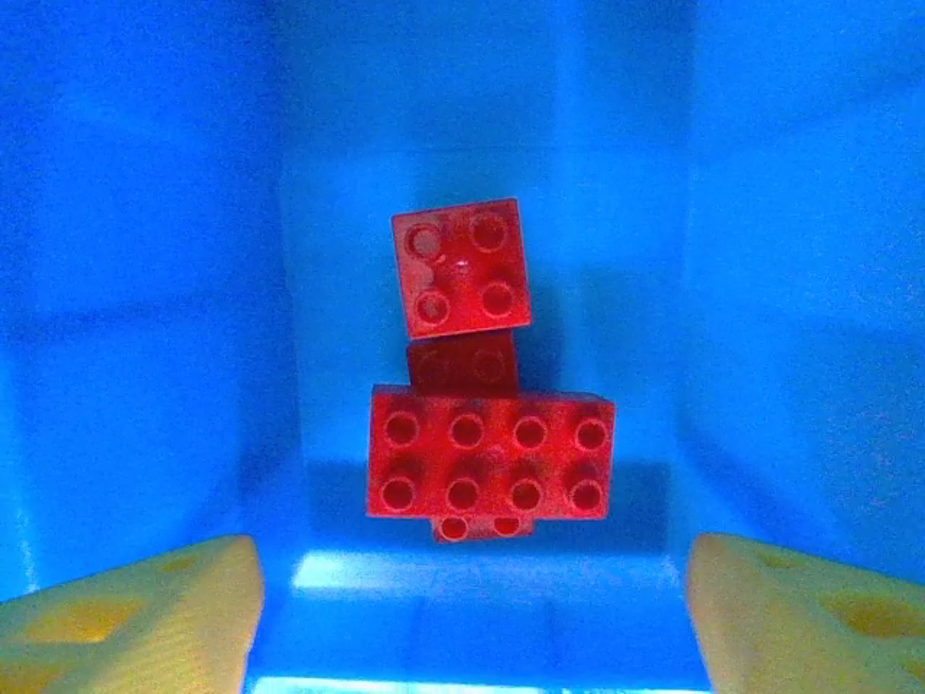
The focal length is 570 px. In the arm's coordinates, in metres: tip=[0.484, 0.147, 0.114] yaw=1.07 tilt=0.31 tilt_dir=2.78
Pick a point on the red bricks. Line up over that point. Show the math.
Red bricks: pixel (490, 453)
Where the gripper would land: (481, 457)
Error right in the image ≈ 0.003 m
Error up in the image ≈ 0.001 m
Image right, in the arm's axes = (cos(yaw), sin(yaw)) = (cos(1.07), sin(1.07)) = (0.480, 0.877)
Image up, in the arm's axes = (-sin(yaw), cos(yaw)) = (-0.877, 0.480)
Move = error right × image right + error up × image up = 0.003 × (0.480, 0.877) + 0.001 × (-0.877, 0.480) = (0.001, 0.003) m
Target = tip + move = (0.484, 0.147) + (0.001, 0.003) = (0.485, 0.150) m
Length of the move = √(0.001² + 0.003²) = 0.003 m
Lined up before moving (within 0.02 m)? 0.003 < 0.02, so yes
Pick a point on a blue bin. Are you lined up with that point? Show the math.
Blue bin: pixel (132, 289)
Where the gripper would land: (481, 457)
Error right in the image ≈ -0.067 m
Error up in the image ≈ 0.045 m
Image right, in the arm's axes = (cos(yaw), sin(yaw)) = (cos(1.07), sin(1.07)) = (0.480, 0.877)
Image up, in the arm's axes = (-sin(yaw), cos(yaw)) = (-0.877, 0.480)
Move = error right × image right + error up × image up = -0.067 × (0.480, 0.877) + 0.045 × (-0.877, 0.480) = (-0.072, -0.037) m
Target = tip + move = (0.484, 0.147) + (-0.072, -0.037) = (0.412, 0.110) m
Length of the move = √((-0.072)² + (-0.037)²) = 0.081 m
Lined up (within 0.02 m)? 0.081 ≥ 0.02, so no
